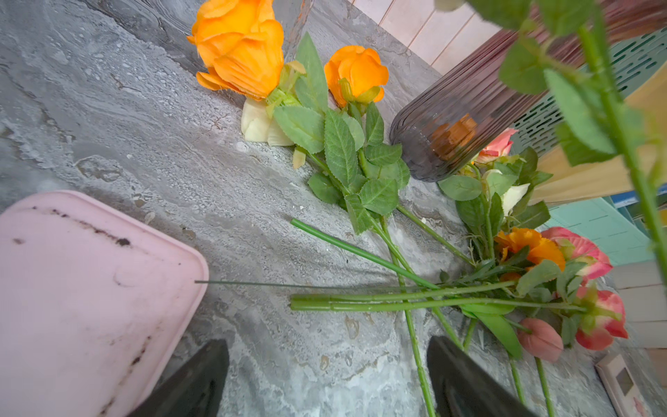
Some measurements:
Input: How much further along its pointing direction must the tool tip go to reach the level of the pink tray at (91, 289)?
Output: The fingertips would come level with the pink tray at (91, 289) after a forward move of 1.6 centimetres.
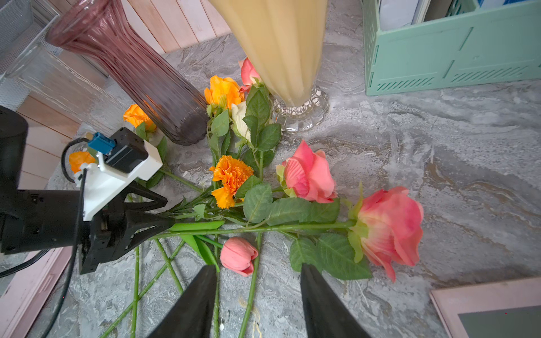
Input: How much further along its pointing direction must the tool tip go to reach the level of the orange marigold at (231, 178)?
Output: The fingertips would come level with the orange marigold at (231, 178) after a forward move of 14.8 centimetres.
